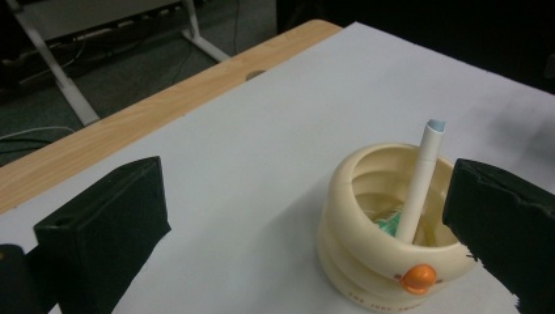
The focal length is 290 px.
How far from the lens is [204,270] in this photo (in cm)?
24.4

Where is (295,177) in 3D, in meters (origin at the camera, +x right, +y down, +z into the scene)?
(0.019, 0.021, 0.311)

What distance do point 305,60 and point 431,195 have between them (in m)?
0.319

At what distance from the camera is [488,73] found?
0.450 m

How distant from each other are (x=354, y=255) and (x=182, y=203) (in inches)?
7.19

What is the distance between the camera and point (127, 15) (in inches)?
58.32

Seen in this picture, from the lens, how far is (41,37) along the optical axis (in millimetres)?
1259

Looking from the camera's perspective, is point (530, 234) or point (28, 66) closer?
point (530, 234)

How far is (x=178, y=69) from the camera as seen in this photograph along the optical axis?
1.573 metres

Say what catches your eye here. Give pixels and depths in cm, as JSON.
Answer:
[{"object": "orange knob", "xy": [419, 278], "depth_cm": 15.3}, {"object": "white pen", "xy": [422, 177], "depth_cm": 16.8}]

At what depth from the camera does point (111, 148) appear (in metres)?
0.364

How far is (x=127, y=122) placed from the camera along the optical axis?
15.63 inches

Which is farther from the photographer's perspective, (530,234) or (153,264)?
(153,264)

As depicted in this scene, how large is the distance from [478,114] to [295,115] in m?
0.250

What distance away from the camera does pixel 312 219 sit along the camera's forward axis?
27.8cm

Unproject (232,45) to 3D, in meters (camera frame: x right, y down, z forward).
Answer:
(-0.280, -0.695, 1.750)

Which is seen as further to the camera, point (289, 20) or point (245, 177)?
point (289, 20)

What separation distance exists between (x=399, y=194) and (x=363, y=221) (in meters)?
0.096
